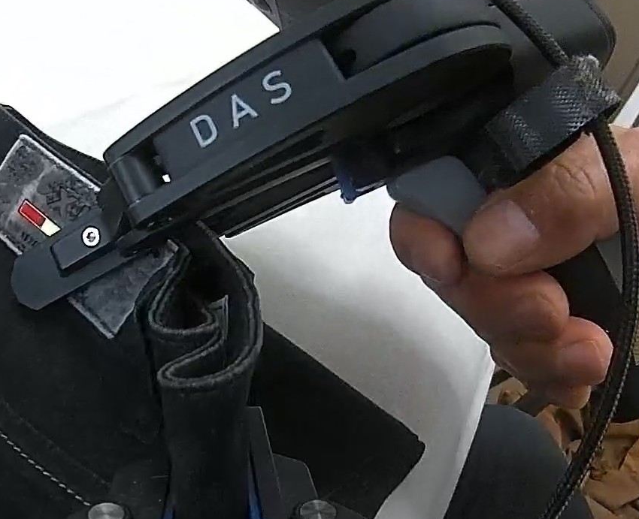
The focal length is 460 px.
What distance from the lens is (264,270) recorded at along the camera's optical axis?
252 mm

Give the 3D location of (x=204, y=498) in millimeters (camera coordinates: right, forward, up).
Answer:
(-19, 72, -42)

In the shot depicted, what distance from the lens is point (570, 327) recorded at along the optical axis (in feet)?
0.371

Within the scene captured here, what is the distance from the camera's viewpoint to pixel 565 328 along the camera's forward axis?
0.113 m

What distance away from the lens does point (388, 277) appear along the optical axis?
0.284 metres

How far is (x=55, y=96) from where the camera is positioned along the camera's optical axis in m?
0.322

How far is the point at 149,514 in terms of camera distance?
71 mm

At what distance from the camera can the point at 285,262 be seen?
26.2 centimetres

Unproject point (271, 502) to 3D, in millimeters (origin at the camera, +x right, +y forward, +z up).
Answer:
(-7, 77, -44)

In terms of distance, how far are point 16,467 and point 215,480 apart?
0.082 meters

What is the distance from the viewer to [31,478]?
0.354ft

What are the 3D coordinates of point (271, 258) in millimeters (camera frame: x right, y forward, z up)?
(-27, 260, 0)

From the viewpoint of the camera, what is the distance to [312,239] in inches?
11.11
